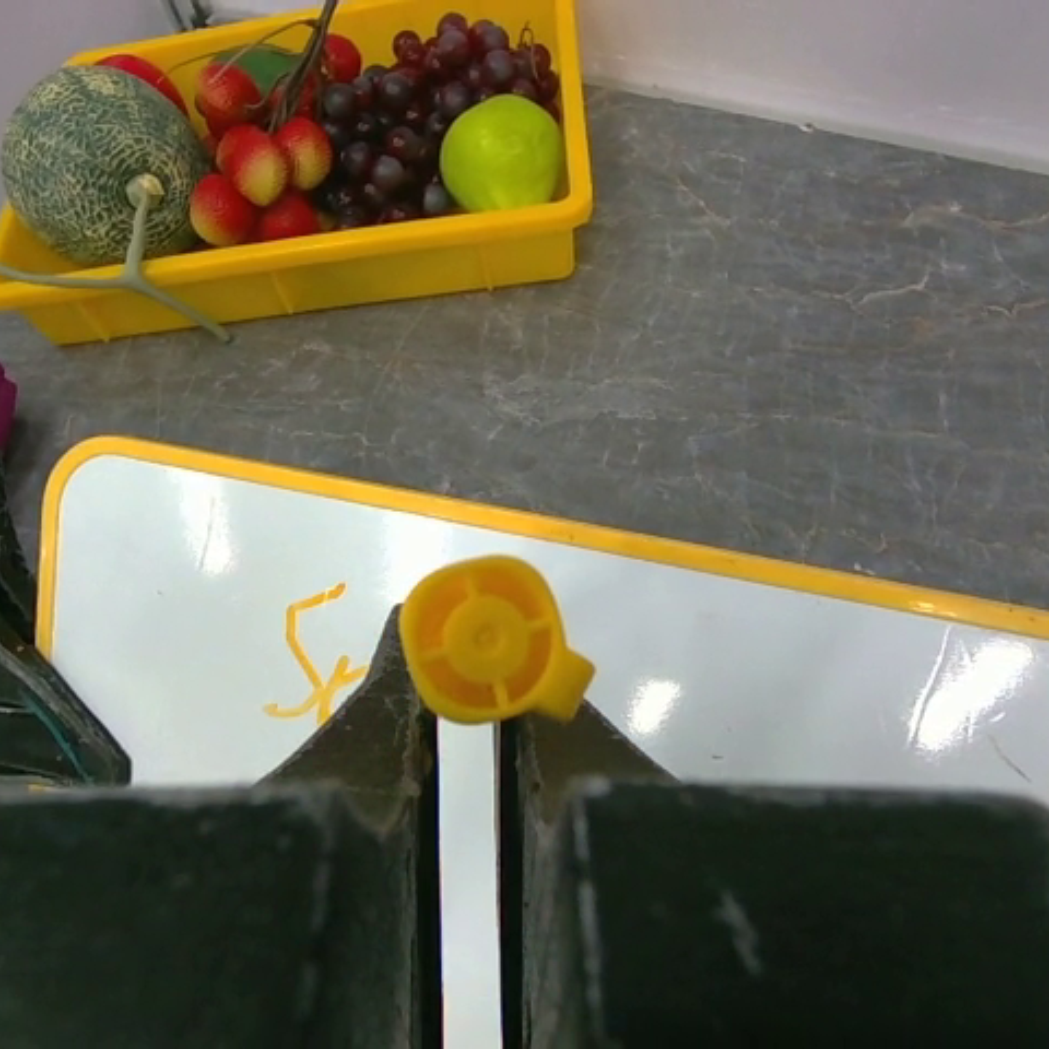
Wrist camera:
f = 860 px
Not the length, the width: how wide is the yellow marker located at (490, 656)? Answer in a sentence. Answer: Width-wise, the yellow marker located at (490, 656) comes in at 1.7 centimeters.
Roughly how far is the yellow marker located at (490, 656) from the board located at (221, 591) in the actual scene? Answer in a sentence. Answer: As the crow flies, the yellow marker located at (490, 656) to the board located at (221, 591) is 17.8 centimeters.
